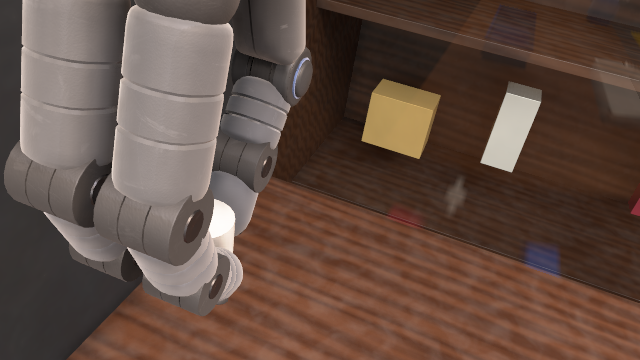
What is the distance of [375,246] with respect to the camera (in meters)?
1.16

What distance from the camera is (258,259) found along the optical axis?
3.508ft

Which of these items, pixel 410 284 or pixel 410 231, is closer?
pixel 410 284

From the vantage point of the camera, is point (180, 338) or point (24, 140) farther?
point (180, 338)

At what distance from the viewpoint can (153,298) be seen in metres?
0.95

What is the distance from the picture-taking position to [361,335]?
0.95 m

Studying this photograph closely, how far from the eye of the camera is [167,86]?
12.4 centimetres

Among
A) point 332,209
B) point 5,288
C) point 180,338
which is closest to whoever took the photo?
point 5,288

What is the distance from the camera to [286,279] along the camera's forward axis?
1035mm

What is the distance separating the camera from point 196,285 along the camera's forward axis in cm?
16.7

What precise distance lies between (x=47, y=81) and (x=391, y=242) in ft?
3.53

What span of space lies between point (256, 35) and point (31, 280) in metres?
0.63

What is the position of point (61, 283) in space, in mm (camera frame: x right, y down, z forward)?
(-363, 145, 754)

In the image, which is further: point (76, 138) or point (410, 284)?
point (410, 284)

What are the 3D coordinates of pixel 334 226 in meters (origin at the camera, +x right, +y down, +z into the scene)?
(0.032, 0.103, 1.190)

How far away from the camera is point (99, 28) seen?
0.434ft

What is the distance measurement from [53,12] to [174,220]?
5.7cm

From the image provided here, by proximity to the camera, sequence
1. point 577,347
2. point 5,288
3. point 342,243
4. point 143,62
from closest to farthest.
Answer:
point 143,62 → point 5,288 → point 577,347 → point 342,243

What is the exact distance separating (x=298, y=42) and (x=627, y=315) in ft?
3.71

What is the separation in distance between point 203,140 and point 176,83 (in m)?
0.02

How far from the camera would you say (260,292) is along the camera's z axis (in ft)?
3.27

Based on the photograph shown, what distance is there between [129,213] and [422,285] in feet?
3.26

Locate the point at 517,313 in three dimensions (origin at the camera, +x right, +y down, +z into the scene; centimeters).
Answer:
(38.6, 26.1, 105.1)
